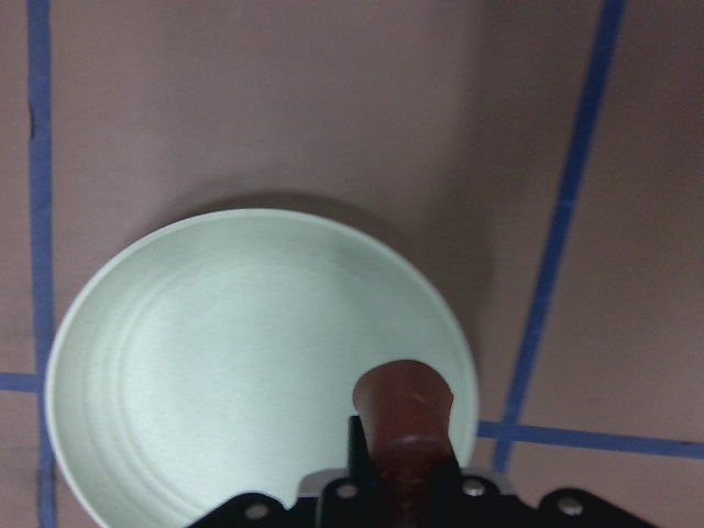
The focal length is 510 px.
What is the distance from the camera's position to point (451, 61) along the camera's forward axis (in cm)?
22.2

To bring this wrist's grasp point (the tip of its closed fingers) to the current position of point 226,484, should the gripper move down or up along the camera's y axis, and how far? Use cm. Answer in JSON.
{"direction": "down", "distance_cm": 5.9}

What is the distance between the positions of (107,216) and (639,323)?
0.264m

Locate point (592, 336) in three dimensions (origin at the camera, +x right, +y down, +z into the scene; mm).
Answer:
(118, 37, 256)

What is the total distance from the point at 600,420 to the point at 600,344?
0.043 meters

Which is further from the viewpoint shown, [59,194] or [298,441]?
[298,441]

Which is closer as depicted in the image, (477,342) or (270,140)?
(270,140)

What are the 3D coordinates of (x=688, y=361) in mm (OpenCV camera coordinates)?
(170, 50, 260)

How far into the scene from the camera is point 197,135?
0.228 metres

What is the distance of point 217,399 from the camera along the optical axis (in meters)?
0.258

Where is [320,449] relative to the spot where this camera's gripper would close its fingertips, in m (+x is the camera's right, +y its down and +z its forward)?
(-0.031, 0.039, 0.106)

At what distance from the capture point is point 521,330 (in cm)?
25.4

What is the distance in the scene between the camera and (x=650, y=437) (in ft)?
0.888

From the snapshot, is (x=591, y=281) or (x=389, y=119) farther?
(x=591, y=281)

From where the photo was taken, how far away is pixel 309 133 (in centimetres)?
22.9

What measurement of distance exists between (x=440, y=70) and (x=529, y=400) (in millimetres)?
170

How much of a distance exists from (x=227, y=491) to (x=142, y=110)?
0.645ft

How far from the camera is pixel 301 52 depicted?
0.220 meters

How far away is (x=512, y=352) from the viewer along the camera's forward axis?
257 millimetres

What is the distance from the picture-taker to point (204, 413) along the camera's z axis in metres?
0.260

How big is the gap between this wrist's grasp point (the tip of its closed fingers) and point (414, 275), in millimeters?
81

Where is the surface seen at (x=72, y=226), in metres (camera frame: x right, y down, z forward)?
(-0.133, -0.017, 0.238)

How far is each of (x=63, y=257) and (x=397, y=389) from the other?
0.183 m

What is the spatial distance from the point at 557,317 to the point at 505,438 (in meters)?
0.071

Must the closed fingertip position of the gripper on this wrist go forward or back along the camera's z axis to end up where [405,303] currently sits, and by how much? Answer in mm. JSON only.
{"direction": "forward", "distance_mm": 77}
